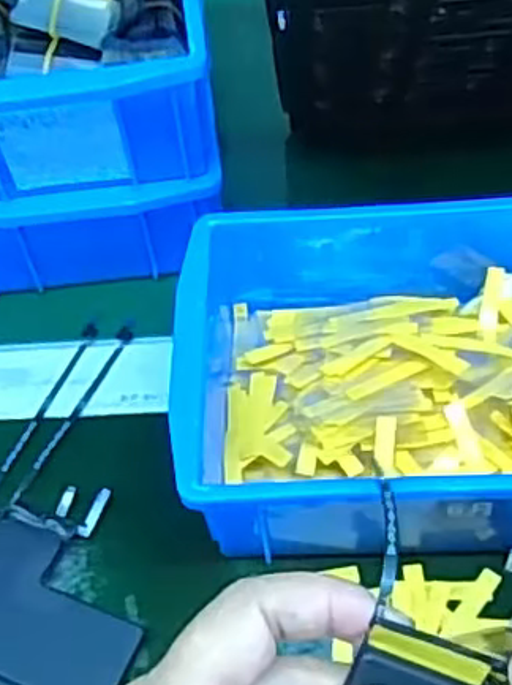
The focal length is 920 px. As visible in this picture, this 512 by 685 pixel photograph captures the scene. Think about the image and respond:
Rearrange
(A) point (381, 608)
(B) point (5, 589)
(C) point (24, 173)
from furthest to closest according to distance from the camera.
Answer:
(C) point (24, 173), (B) point (5, 589), (A) point (381, 608)

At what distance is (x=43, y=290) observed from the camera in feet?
1.490

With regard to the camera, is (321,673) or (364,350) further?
(364,350)

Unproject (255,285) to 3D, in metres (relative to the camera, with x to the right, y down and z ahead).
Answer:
(0.000, -0.026, 0.427)

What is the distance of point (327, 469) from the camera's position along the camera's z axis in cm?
35.3

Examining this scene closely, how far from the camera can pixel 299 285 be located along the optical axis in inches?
16.63

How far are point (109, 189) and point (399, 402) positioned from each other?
6.14 inches

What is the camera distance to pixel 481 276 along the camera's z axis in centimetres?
40.1

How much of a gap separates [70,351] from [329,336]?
0.410 ft

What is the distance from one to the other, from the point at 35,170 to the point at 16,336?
0.088 metres

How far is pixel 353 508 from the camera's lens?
0.361 meters

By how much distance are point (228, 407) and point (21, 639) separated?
0.121 meters

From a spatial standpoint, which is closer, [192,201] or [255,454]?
[255,454]

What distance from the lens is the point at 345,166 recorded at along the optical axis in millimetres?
638

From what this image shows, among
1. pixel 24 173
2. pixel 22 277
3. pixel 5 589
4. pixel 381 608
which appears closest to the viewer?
pixel 381 608

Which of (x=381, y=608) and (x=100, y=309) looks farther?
(x=100, y=309)

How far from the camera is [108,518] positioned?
0.370 m

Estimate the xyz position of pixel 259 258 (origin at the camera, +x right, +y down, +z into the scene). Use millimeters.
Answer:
(2, -38, 426)

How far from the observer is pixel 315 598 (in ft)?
0.719

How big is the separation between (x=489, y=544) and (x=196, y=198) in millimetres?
192

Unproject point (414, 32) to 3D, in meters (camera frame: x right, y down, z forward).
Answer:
(0.065, -0.127, 0.385)

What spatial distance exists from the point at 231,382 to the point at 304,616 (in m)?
0.182

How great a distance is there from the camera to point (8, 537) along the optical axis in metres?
0.364
